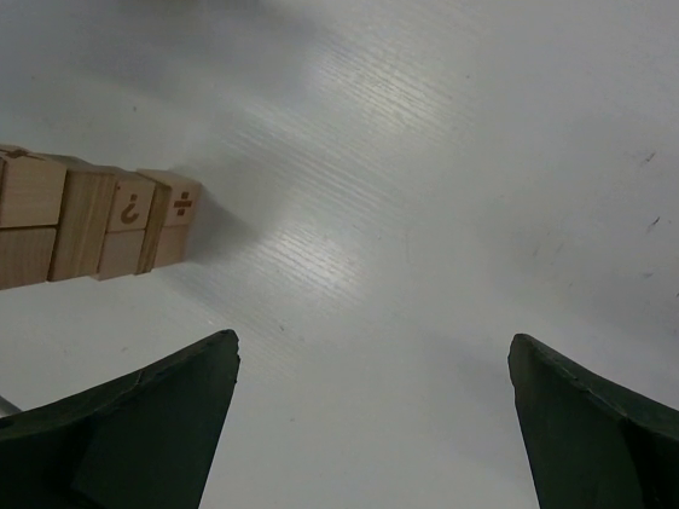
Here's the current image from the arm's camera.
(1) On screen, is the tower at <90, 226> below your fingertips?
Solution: No.
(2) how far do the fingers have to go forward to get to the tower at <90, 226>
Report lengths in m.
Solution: Approximately 0.100m.
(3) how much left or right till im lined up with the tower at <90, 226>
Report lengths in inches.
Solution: 6.1in to the left.
